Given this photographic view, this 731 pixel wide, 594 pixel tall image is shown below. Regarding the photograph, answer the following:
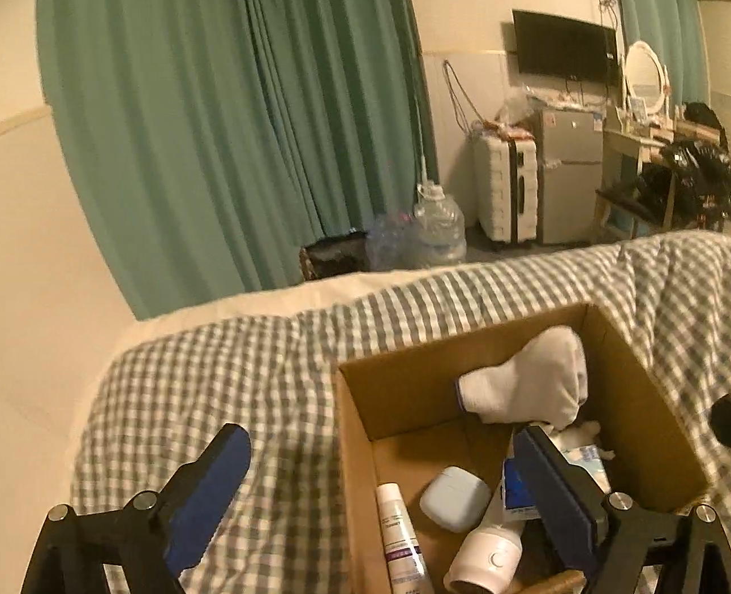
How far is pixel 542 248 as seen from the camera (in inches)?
71.21

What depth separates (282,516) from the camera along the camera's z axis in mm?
245

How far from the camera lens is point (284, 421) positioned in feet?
1.119

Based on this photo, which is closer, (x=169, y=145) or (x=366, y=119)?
(x=169, y=145)

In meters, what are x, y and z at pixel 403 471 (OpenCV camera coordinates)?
(0.033, 0.153, 0.278)

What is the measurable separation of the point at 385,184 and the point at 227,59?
124.6cm

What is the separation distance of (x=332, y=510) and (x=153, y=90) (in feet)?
3.979

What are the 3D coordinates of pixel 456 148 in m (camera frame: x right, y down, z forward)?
(0.546, -0.931, 1.971)

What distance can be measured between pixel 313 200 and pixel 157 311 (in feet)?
5.130

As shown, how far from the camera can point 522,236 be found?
5.881 feet

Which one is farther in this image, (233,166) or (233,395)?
(233,166)

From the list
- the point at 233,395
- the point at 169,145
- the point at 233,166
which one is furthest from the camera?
the point at 233,166

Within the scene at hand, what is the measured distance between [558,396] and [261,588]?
26.2 cm

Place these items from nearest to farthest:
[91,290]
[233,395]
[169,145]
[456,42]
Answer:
[233,395] < [91,290] < [169,145] < [456,42]

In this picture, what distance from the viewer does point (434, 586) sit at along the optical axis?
0.184m

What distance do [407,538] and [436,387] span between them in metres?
0.126

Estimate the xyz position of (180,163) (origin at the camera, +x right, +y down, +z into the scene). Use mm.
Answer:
(-628, -467, 1008)

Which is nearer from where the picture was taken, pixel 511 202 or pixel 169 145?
pixel 169 145

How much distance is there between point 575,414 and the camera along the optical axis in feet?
0.701

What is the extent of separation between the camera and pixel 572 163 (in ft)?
5.108

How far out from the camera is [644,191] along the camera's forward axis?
1.231 metres

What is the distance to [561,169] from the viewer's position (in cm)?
158.2

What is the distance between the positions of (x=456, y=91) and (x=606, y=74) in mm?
1029
